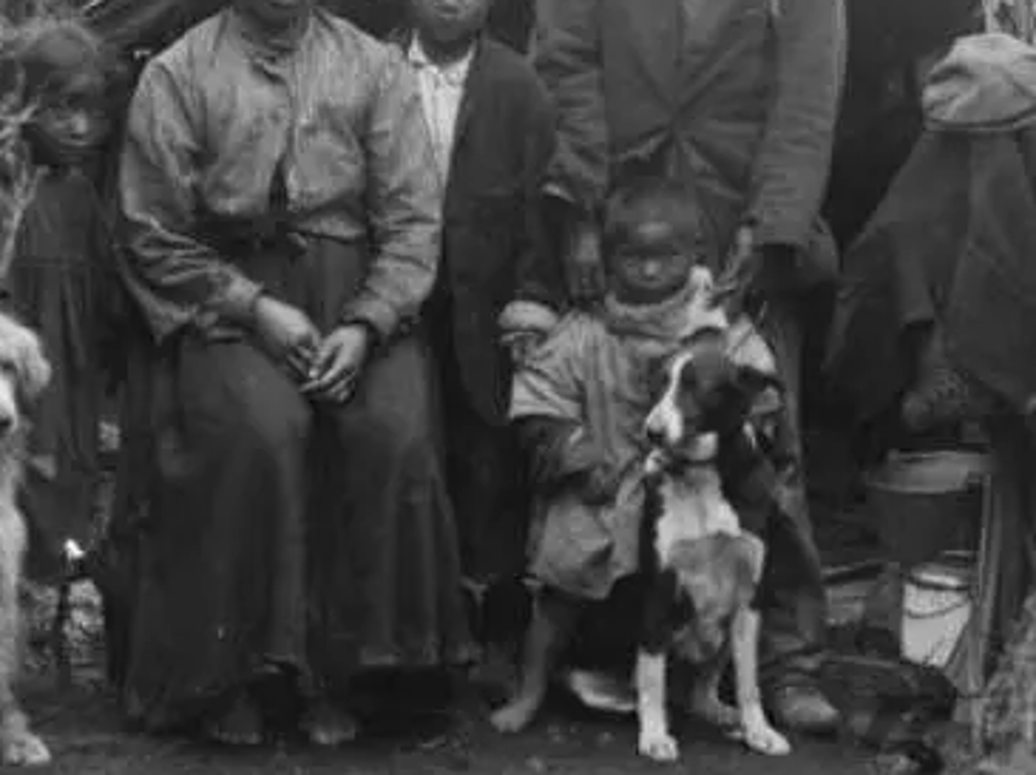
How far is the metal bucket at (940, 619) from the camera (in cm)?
628.1
